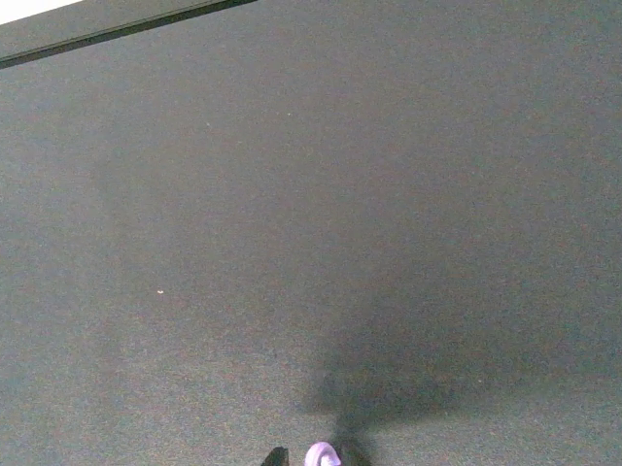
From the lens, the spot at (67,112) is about 170 millimetres away.
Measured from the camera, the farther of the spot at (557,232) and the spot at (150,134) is the spot at (150,134).
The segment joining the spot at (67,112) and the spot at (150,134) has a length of 43 millimetres.
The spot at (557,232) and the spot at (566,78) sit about 48 millimetres from each other.
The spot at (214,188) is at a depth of 148 millimetres.
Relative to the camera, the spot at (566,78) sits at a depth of 128 millimetres.
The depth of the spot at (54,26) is 182 millimetres.
